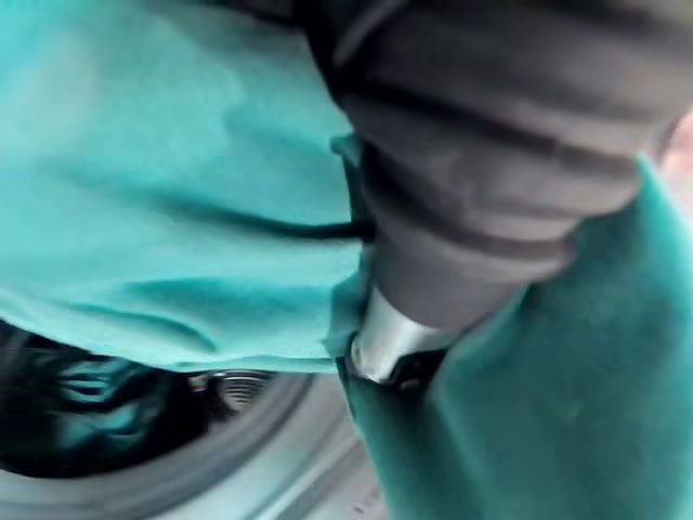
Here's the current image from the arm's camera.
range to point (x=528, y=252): 3 in
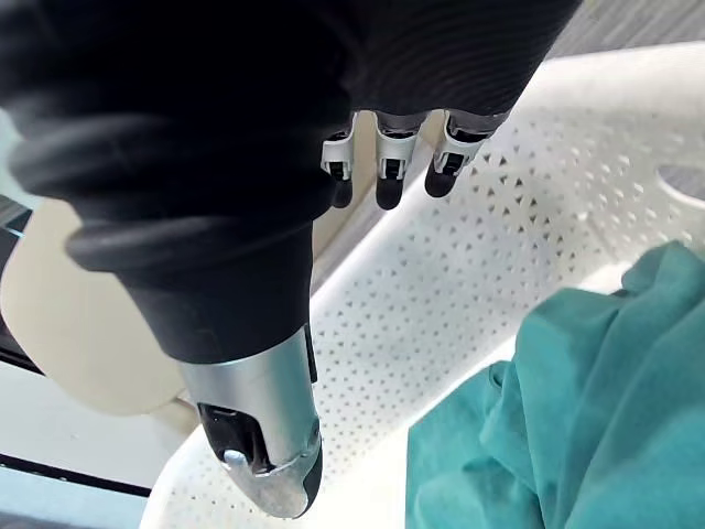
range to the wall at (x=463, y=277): 9 in
